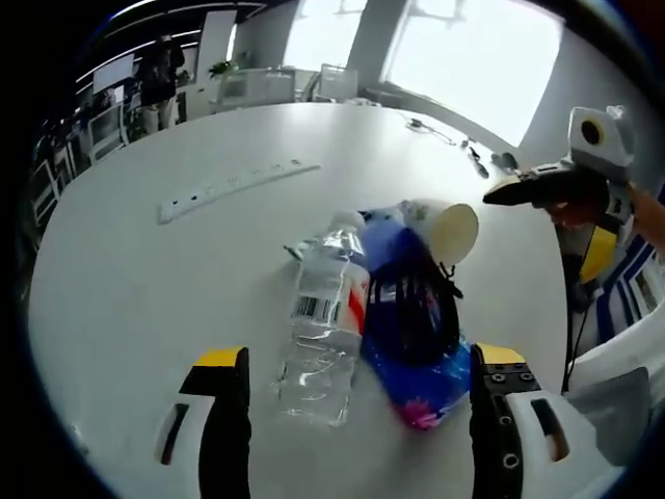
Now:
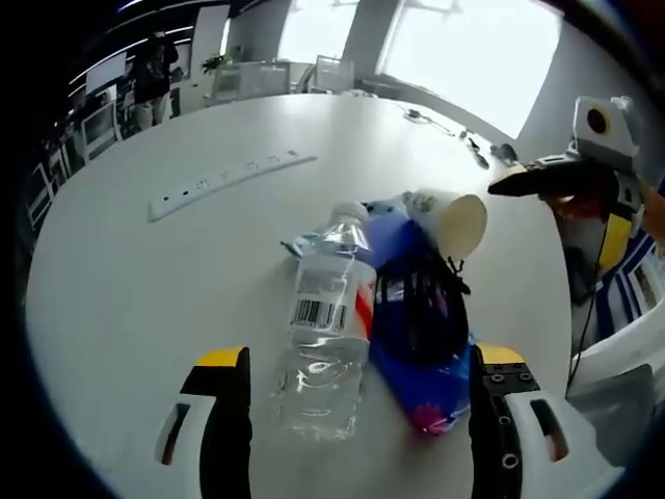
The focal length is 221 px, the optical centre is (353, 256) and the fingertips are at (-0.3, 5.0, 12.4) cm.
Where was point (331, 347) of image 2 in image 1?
[326, 339]
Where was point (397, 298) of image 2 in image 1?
[389, 299]
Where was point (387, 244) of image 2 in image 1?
[382, 250]
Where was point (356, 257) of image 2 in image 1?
[352, 260]
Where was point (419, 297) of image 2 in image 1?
[410, 299]
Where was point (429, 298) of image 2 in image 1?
[420, 300]
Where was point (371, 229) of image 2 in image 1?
[367, 235]
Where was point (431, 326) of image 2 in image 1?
[423, 327]
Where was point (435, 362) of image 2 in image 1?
[427, 360]
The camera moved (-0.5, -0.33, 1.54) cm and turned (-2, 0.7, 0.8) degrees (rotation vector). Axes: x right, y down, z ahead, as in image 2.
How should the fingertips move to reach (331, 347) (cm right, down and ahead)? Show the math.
Match in image 1: (326, 339)
Lens distortion: small
Corrected for the turn = (326, 339) rotated by (2, -0.7, -0.8) degrees = (325, 331)
Parallax in y = 331 - 347 = -16 px
Pixels from centre = 331 - 256 = 75 px
Depth = (focal length × move down - pixels from centre × move ahead) / parallax = (221 × (-0.33) - 75 × 1.54) / (-16) = (-72.93 - 115.5) / (-16) = -188.43 / (-16) = 11.8 cm
Right of the camera ≈ -1.2 cm
Down from the camera ≈ 5.1 cm
Offset = (right, down, depth) - fingertips = (-1.2, 5.1, 11.8) - (-0.3, 5.0, 12.4) = (-0.9, 0.1, -0.6) cm
Is that point where the fingertips would close? yes
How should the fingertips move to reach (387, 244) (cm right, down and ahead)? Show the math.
Match in image 1: (382, 250)
Lens distortion: small
Corrected for the turn = (382, 250) rotated by (2, -0.7, -0.8) degrees = (379, 242)
Parallax in x = 379 - 387 = -8 px, too small to triangulate
Depth by eye ≈ 23.8 cm
Right of the camera = (x - centre x) × depth / focal length = (387 - 353) × 23.8 / 221 = 3.7 cm
Down from the camera = (y - centre y) × depth / focal length = (244 - 256) × 23.8 / 221 = -1.3 cm
Offset = (right, down, depth) - fingertips = (3.7, -1.3, 23.8) - (-0.3, 5.0, 12.4) = (4.0, -6.3, 11.4) cm
Is that point where the fingertips would close? no
